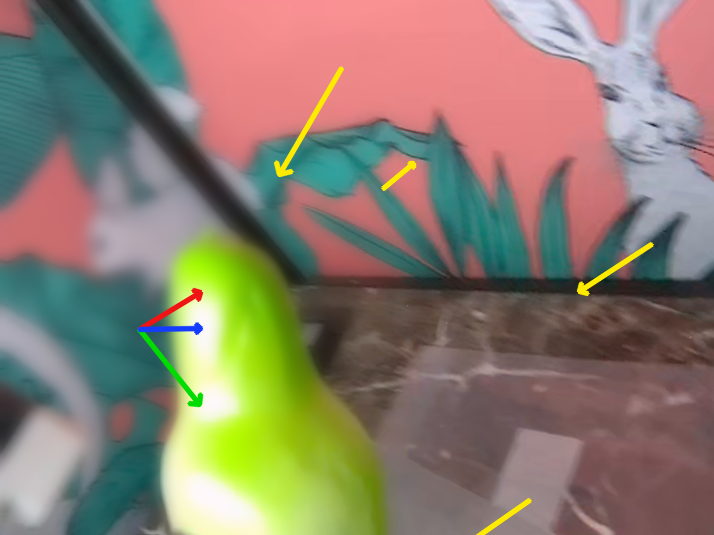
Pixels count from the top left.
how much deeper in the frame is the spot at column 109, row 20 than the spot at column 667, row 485 The spot at column 109, row 20 sits 267 millimetres further back.
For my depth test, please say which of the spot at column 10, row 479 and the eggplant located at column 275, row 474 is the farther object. The spot at column 10, row 479 is further.
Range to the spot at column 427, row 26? Around 539 millimetres.
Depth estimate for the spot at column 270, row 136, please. The depth is 747 millimetres.
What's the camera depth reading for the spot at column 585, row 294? 618 millimetres, roughly.
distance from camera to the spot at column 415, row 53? Estimated at 564 millimetres.
